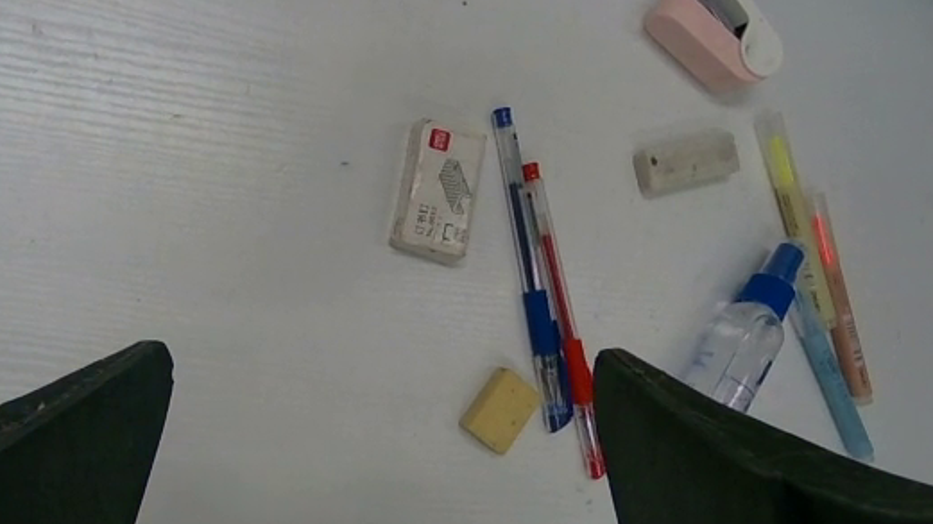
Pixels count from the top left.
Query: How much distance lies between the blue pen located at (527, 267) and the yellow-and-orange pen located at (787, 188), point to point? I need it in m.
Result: 0.160 meters
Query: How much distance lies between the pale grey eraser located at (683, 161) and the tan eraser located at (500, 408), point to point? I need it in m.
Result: 0.151 meters
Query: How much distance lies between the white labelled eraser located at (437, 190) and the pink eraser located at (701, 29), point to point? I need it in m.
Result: 0.155 meters
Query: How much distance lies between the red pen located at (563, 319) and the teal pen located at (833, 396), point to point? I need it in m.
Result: 0.171 meters
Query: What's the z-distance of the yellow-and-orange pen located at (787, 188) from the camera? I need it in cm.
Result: 36.8 centimeters
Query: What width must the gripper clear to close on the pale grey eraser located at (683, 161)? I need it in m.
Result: 0.027 meters
